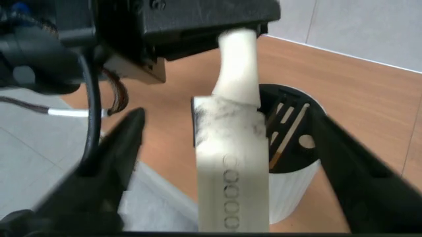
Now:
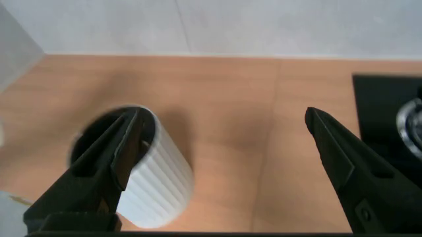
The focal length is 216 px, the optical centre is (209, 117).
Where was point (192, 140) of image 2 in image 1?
hidden
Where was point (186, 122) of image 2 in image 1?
hidden
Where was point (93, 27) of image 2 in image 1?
out of view
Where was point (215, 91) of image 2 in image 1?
[337, 93]
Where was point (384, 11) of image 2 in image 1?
out of view
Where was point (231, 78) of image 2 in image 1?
[359, 83]
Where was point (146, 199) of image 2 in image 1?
[288, 201]
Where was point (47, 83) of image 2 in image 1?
hidden
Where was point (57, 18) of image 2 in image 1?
out of view
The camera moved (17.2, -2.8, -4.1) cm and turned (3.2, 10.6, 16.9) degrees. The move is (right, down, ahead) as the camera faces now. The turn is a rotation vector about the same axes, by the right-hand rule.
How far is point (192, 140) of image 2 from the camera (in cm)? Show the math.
In image 1: hidden, so can't triangulate
Estimated depth ≈ 53.1 cm
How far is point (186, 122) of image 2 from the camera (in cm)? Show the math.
In image 1: hidden, so can't triangulate
Estimated depth ≈ 57.0 cm
